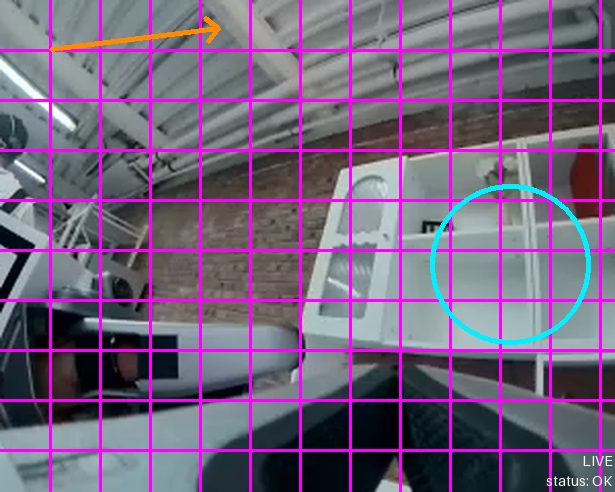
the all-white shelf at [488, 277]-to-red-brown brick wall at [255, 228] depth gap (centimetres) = 122.8
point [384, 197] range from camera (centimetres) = 106.7
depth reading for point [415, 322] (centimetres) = 101.5
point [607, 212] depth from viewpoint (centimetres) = 55.2
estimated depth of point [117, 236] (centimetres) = 367.9
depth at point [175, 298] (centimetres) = 247.6
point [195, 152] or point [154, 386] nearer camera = point [154, 386]
